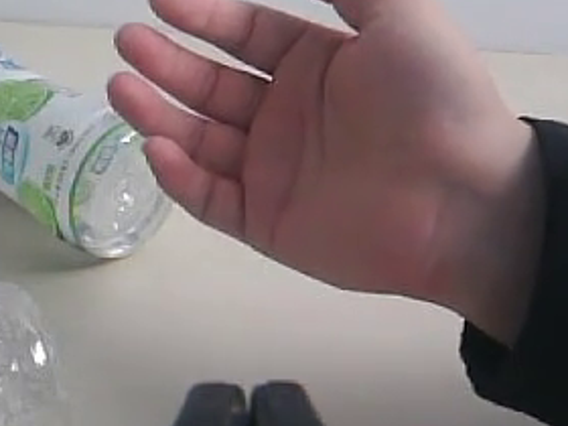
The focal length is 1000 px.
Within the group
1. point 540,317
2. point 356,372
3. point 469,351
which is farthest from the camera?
point 356,372

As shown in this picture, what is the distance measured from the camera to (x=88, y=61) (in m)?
0.61

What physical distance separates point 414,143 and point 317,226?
40mm

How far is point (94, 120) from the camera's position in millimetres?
388

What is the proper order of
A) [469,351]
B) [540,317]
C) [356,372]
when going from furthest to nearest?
1. [356,372]
2. [469,351]
3. [540,317]

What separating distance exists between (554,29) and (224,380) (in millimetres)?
375

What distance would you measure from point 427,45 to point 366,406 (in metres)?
0.17

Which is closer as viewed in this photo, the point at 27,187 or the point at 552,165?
the point at 552,165

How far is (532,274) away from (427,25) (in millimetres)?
71

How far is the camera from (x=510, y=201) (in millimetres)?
262

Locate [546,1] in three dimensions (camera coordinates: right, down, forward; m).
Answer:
(0.166, -0.134, 0.638)

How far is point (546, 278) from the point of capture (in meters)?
0.26

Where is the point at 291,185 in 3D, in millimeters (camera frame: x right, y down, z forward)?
(2, -8, 293)

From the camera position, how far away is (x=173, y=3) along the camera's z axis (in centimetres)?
31.1

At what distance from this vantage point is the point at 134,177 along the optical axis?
16.13 inches

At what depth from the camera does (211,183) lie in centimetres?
31.0

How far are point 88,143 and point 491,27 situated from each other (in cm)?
35.2

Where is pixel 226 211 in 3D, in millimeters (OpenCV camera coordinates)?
(-18, 0, 307)

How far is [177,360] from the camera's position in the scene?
0.40 meters

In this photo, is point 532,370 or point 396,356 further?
point 396,356

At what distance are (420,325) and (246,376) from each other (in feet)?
0.26

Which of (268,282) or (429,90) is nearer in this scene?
(429,90)

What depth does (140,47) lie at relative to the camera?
12.70 inches
